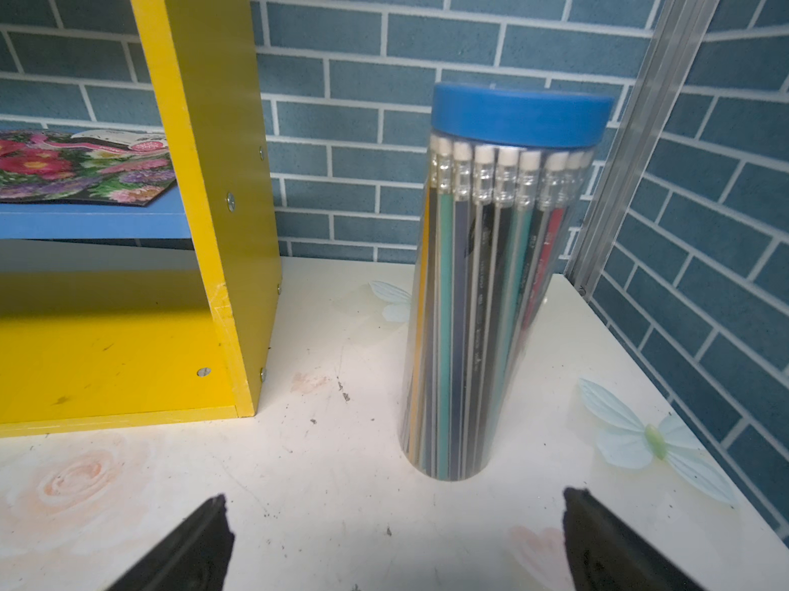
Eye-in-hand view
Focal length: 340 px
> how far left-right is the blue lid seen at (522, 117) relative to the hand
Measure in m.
Right: 0.043 m.
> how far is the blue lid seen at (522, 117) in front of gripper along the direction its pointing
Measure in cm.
6.5 cm.
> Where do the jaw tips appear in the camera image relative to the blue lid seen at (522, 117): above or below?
Below.
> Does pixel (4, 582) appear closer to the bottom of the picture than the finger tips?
Yes.
